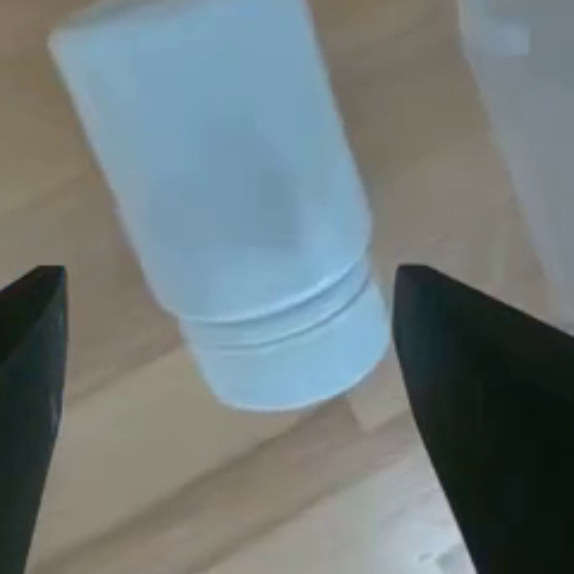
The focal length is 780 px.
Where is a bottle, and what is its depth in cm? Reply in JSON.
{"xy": [187, 56], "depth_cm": 10.7}
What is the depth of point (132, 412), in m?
0.167
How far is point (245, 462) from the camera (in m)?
0.175
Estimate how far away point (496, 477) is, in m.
0.084
